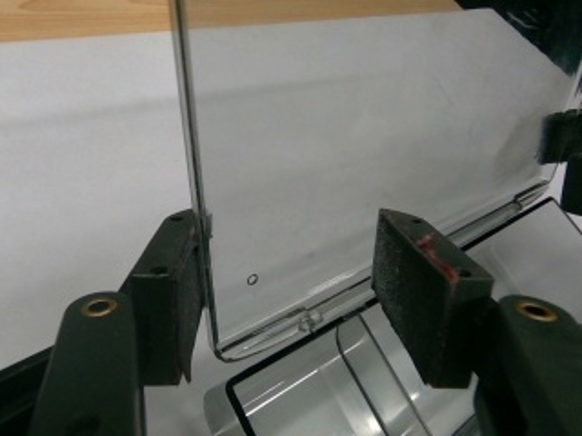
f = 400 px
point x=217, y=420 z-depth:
142 mm
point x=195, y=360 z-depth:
151 mm
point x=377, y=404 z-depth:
168 mm
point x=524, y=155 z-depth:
183 mm
